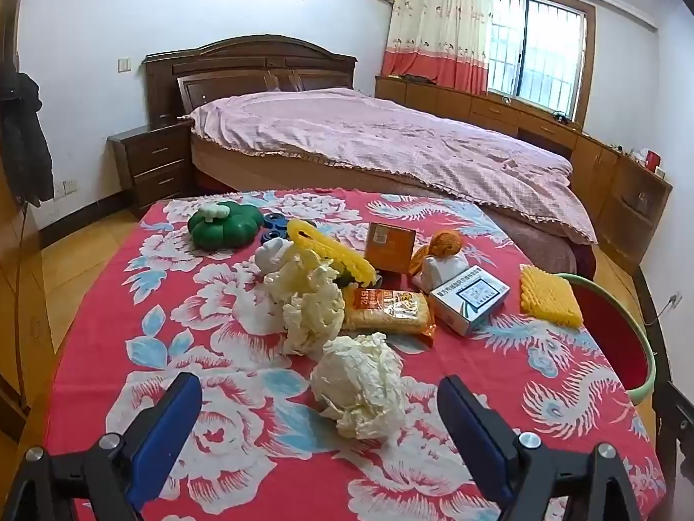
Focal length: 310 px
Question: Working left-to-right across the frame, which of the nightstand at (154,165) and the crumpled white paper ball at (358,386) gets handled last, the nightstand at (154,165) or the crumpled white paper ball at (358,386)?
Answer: the crumpled white paper ball

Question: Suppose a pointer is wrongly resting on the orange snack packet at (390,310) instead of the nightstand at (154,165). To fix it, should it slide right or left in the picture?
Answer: left

